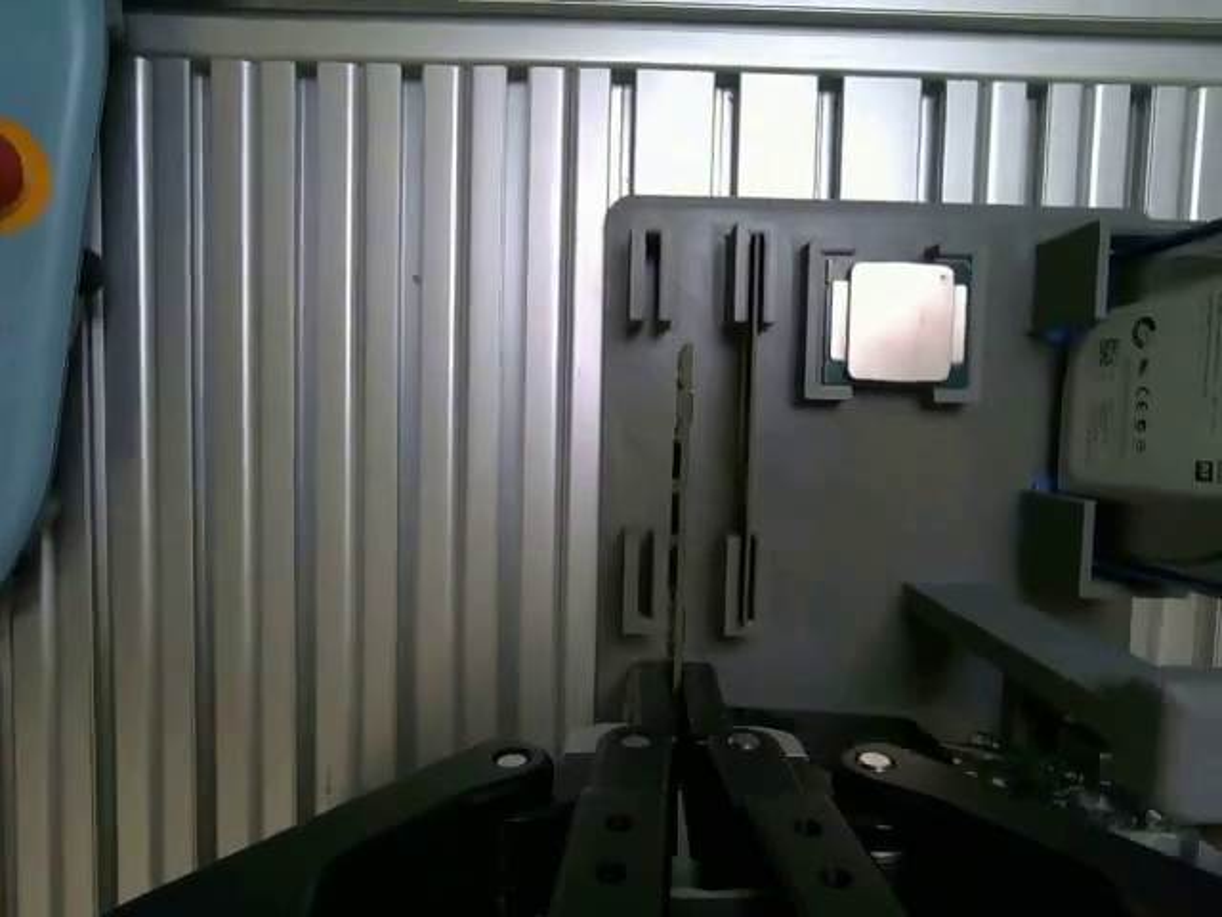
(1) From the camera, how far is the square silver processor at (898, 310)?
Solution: 26.8 cm
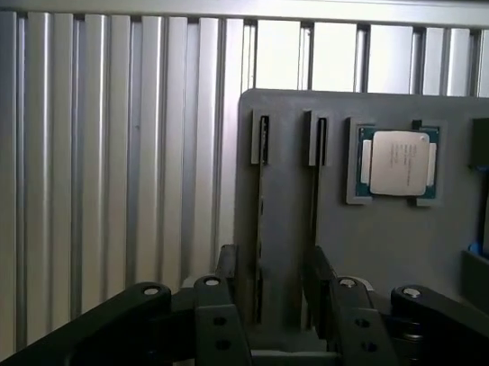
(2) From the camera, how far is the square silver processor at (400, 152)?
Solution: 23.0 cm
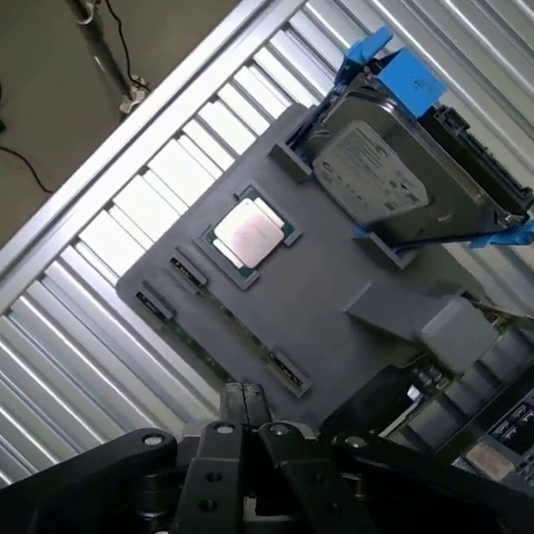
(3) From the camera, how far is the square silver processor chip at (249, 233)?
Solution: 32.9 cm
